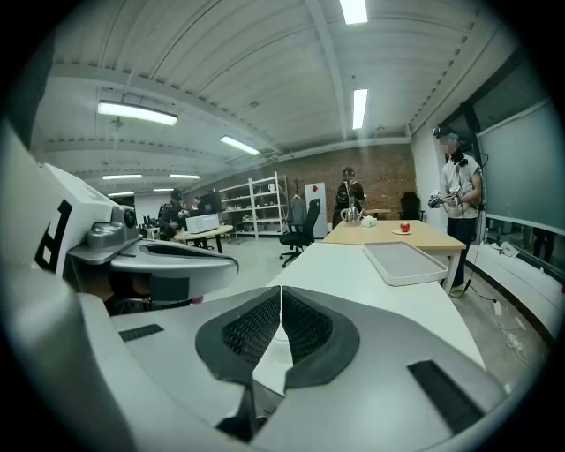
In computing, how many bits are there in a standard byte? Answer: Eight bits
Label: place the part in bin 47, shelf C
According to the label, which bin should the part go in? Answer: Bin 47
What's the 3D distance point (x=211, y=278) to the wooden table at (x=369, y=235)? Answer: about 1.13 meters
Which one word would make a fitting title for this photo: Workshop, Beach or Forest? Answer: Workshop
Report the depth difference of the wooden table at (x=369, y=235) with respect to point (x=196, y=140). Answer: about -1.73 meters
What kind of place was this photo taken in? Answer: It is a large indoor workspace with tables, shelves and strip lights.
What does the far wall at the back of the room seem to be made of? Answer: Brick
